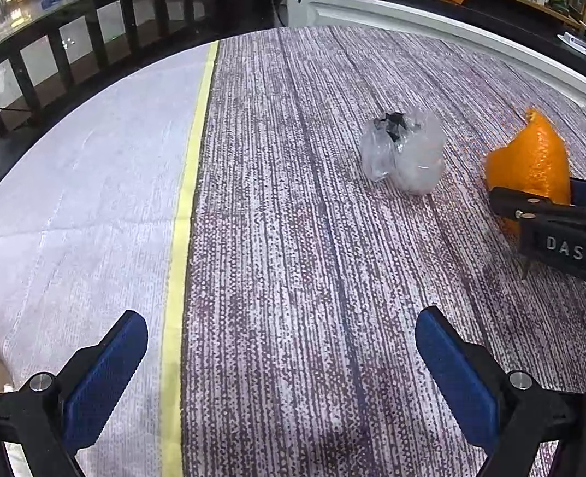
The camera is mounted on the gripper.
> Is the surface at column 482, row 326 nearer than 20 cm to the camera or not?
Yes
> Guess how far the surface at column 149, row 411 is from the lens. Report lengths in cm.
13.8
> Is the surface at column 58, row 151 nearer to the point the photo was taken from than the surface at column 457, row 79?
Yes
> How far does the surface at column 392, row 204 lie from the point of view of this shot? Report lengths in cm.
21.5
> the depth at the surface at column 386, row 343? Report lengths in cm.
16.0
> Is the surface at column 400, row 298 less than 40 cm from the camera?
Yes
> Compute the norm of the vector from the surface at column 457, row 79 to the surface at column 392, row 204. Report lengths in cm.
24.0
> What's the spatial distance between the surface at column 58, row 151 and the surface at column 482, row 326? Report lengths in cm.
37.8
